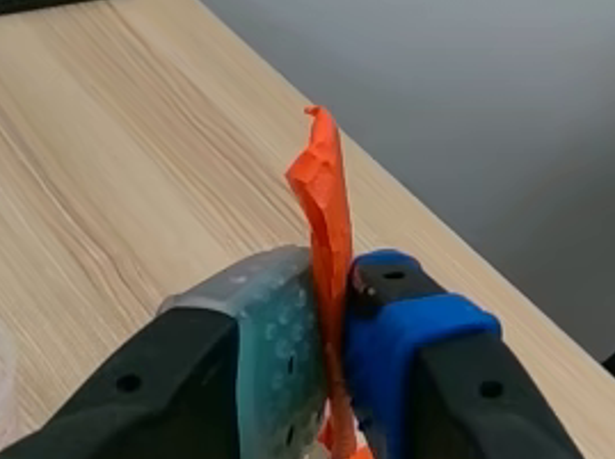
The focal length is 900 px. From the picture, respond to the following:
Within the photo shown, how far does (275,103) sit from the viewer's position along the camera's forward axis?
28.44 inches

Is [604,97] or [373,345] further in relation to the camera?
[604,97]

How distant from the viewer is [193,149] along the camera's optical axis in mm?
669

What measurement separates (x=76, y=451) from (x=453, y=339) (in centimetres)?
4.3

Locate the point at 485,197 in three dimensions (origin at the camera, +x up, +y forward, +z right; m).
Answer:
(0.039, 1.086, 0.219)

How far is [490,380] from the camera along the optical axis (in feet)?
0.297

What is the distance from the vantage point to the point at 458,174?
3.512ft

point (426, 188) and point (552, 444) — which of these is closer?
point (552, 444)

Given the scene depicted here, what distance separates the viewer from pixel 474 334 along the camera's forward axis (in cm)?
10.1

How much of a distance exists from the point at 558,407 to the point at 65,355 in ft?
0.954

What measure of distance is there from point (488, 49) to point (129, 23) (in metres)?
0.385

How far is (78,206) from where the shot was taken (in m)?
0.612

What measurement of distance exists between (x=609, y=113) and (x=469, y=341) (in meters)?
0.954

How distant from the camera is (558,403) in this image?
53.3 centimetres

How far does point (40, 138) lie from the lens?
2.163 feet

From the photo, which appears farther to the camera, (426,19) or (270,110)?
(426,19)

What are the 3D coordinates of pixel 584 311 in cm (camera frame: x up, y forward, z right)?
(-11.3, 119.4, 38.0)

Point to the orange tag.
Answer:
[325,236]
